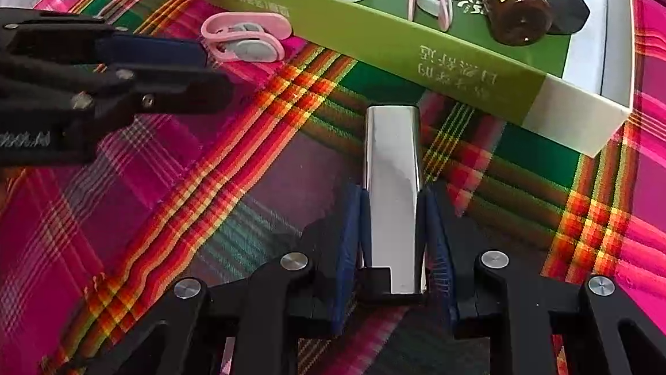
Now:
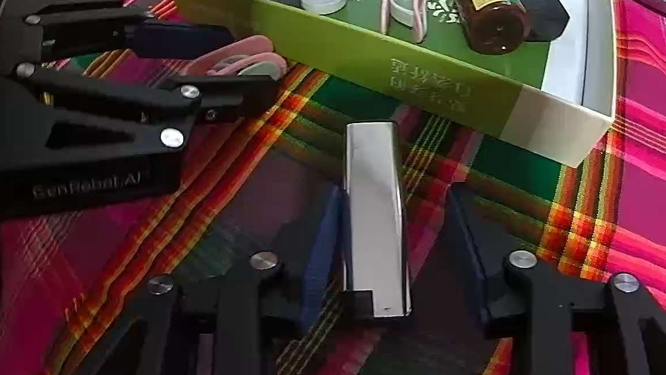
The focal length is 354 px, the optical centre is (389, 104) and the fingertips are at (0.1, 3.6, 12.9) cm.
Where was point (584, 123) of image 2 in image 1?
[603, 114]
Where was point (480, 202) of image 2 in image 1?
[500, 187]
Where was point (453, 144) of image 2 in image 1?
[476, 130]
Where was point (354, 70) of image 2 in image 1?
[382, 56]
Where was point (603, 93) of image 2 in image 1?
[621, 86]
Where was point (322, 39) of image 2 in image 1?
[350, 25]
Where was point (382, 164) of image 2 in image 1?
[402, 146]
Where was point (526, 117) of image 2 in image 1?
[548, 106]
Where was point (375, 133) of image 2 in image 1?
[396, 116]
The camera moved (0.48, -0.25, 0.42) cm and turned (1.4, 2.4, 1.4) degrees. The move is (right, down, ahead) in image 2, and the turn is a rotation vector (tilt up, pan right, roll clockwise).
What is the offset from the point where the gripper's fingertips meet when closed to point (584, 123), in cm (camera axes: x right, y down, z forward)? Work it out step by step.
Match in image 1: (603, 114)
Lens distortion: too large to triangulate
Estimated depth ≈ 11.4 cm
Right of the camera ≈ 7.1 cm
Down from the camera ≈ 0.7 cm
Offset = (right, down, depth) - fingertips = (7.1, 0.7, 11.4) - (0.1, 3.6, 12.9) = (7.0, -2.9, -1.5) cm
Would the fingertips close on that exact spot? no
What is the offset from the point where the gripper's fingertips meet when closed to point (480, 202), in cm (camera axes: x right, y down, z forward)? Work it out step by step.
Match in image 1: (500, 187)
Lens distortion: small
Without the rotation = (500, 187) rotated by (-1.4, -2.4, -1.4) degrees = (487, 193)
Shift in y = 193 - 202 = -9 px, too small to triangulate
Estimated depth ≈ 12.6 cm
Right of the camera ≈ 3.4 cm
Down from the camera ≈ 3.7 cm
Offset = (right, down, depth) - fingertips = (3.4, 3.7, 12.6) - (0.1, 3.6, 12.9) = (3.3, 0.1, -0.3) cm
Would the fingertips close on that exact spot? maybe
